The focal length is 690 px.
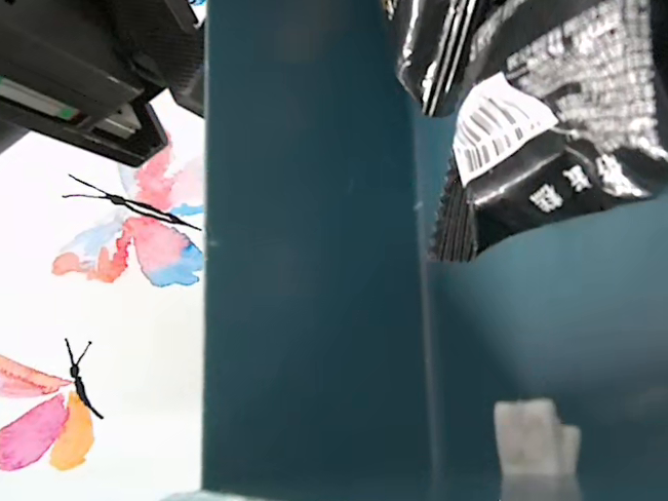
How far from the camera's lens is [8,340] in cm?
65.6

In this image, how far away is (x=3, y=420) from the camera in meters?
0.671

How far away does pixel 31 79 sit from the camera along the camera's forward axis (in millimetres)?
187

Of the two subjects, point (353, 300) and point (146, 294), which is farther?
point (146, 294)

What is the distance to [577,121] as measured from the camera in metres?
0.096

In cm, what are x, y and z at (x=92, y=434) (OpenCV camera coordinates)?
(-19.7, 14.8, 69.0)

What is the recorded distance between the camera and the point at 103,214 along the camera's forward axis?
25.28 inches

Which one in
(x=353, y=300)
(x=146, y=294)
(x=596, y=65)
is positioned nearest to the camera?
(x=596, y=65)

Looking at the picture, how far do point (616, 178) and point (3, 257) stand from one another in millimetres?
616

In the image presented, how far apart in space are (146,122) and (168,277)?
45.6cm

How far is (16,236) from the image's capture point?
0.635 metres

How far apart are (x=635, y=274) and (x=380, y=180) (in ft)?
0.263

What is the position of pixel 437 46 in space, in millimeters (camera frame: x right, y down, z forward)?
(24, -42, 151)

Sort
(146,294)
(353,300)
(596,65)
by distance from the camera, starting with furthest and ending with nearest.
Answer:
1. (146,294)
2. (353,300)
3. (596,65)

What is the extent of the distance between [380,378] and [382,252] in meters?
0.028

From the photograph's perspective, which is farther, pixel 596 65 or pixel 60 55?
pixel 60 55

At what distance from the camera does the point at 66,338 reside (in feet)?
2.177

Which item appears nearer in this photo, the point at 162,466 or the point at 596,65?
the point at 596,65

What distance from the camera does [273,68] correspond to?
0.175m

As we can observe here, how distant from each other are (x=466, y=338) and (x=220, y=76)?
81 mm

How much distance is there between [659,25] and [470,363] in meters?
0.095

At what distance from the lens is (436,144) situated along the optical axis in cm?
17.0

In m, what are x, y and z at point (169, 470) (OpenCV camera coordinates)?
(-0.140, 0.190, 0.717)
